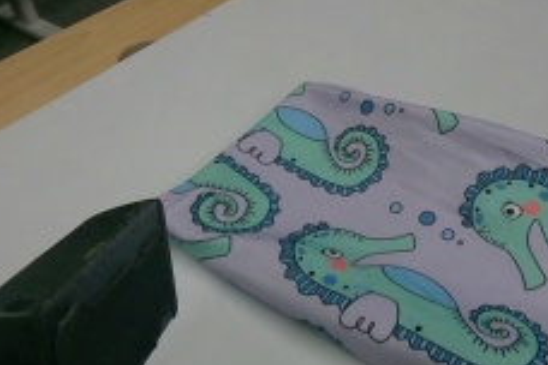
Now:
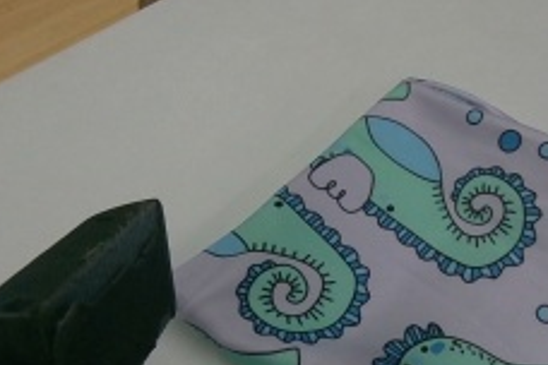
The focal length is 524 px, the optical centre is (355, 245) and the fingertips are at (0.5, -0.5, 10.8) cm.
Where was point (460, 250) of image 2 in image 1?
[339, 178]
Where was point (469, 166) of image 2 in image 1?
[344, 127]
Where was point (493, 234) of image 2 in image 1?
[361, 165]
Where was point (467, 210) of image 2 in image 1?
[344, 154]
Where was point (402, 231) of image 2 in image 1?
[301, 172]
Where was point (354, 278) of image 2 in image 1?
[269, 200]
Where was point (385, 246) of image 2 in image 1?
[290, 181]
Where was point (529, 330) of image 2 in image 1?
[385, 217]
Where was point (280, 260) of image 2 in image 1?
[218, 191]
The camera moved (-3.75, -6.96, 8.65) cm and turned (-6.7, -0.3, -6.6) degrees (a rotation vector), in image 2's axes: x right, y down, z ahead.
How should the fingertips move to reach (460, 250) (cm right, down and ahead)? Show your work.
In image 1: (339, 178)
Lens distortion: small
Corrected for the turn = (339, 178) rotated by (6.7, 0.3, 6.6) degrees = (353, 113)
Disparity in y = 113 - 250 = -137 px
Pixels from centre = 113 - 245 = -132 px
Depth = (focal length · move down - pixels from centre · move ahead) / disparity = (524 · (-6.96) - (-132) · 8.65) / (-137) = (-3647.04 - (-1141.8)) / (-137) = -2505.24 / (-137) = 18.3 cm
Right of the camera = (x - centre x) · depth / focal length = (460 - 355) · 18.3 / 524 = 3.7 cm
Down from the camera = (y - centre y) · depth / focal length = (250 - 245) · 18.3 / 524 = 0.2 cm
From the fingertips = (right, down, depth) - fingertips = (3.7, 0.2, 18.3) - (0.5, -0.5, 10.8) = (3.2, 0.7, 7.5) cm
Would the fingertips close on that exact spot? no
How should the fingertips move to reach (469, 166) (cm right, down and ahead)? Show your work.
In image 1: (344, 127)
Lens distortion: small
Corrected for the turn = (344, 127) rotated by (6.7, 0.3, 6.6) degrees = (364, 60)
Disparity in y = 60 - 166 = -106 px
Pixels from centre = 60 - 245 = -185 px
Depth = (focal length · move down - pixels from centre · move ahead) / disparity = (524 · (-6.96) - (-185) · 8.65) / (-106) = (-3647.04 - (-1600.25)) / (-106) = -2046.79 / (-106) = 19.3 cm
Right of the camera = (x - centre x) · depth / focal length = (469 - 355) · 19.3 / 524 = 4.2 cm
Down from the camera = (y - centre y) · depth / focal length = (166 - 245) · 19.3 / 524 = -2.9 cm
From the fingertips = (right, down, depth) - fingertips = (4.2, -2.9, 19.3) - (0.5, -0.5, 10.8) = (3.7, -2.4, 8.5) cm
Would the fingertips close on that exact spot? no
